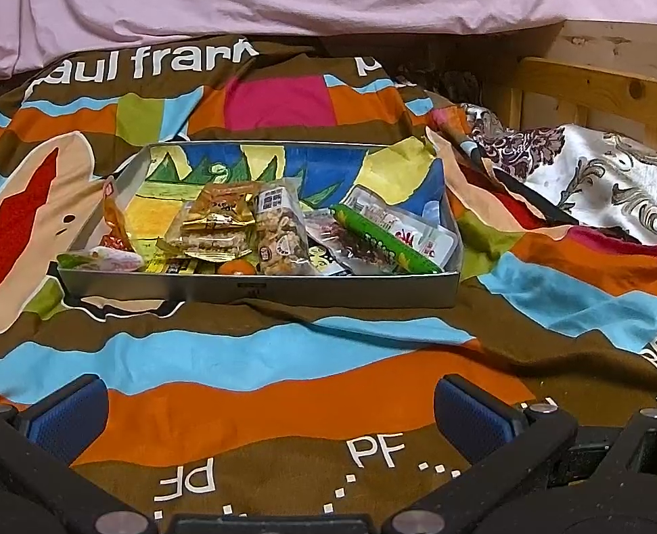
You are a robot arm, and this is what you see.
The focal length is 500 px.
the spot at pixel (503, 335) camera depth (centimeters): 34.3
depth of the long green pack seen at (384, 239) (centimeters): 43.6
the shallow grey metal tray seen at (259, 290) distance from viewpoint (centimeters): 39.6
the spot at pixel (649, 326) vs the nut bar seen at (283, 237) closest: spot at pixel (649, 326)
the gold packet seen at (225, 205)/the spot at pixel (486, 137) closer to camera: gold packet seen at (225, 205)
real distance the shallow grey metal tray seen at (259, 290) to the long green pack seen at (384, 239) (centimeters): 11.8
